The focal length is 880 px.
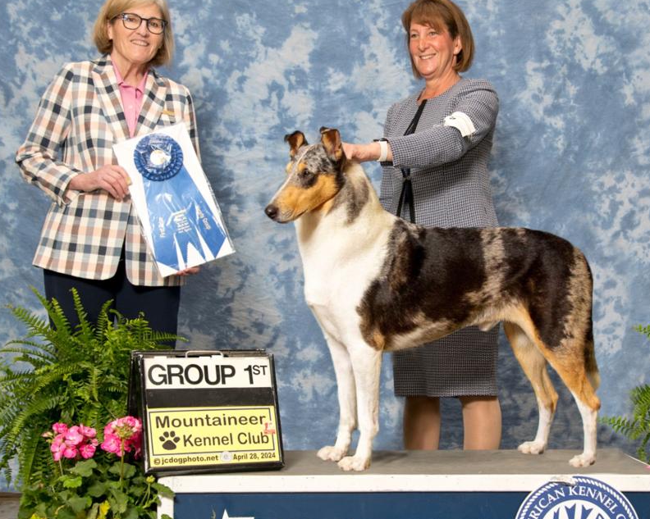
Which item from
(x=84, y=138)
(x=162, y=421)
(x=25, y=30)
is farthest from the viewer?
(x=25, y=30)

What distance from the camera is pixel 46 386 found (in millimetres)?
2918

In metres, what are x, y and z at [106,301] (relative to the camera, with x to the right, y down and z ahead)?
(-0.83, 0.16, 3.33)

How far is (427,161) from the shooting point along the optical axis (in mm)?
3176

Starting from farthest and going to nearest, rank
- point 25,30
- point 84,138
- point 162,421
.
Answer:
point 25,30 → point 84,138 → point 162,421

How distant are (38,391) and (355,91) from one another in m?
2.41

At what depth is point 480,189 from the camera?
3.52 meters

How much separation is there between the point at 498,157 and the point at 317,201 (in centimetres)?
196

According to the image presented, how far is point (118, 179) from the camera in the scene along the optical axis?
3269mm

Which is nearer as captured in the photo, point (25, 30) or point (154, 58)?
point (154, 58)

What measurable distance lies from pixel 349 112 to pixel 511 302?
73.4 inches

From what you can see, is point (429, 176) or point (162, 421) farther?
point (429, 176)

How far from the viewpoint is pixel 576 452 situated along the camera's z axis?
324cm

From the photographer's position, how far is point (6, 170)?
454 centimetres

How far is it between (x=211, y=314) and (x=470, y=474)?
2.14m

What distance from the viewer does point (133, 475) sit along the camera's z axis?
9.15ft

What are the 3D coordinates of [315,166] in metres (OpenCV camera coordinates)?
(-0.03, -0.30, 2.81)

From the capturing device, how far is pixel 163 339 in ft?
10.4

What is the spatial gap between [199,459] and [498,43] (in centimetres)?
279

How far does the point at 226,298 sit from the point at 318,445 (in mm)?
915

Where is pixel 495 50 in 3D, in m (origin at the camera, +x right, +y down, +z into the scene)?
(0.88, -1.08, 4.52)

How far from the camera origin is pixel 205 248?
10.9 feet

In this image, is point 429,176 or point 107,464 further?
point 429,176
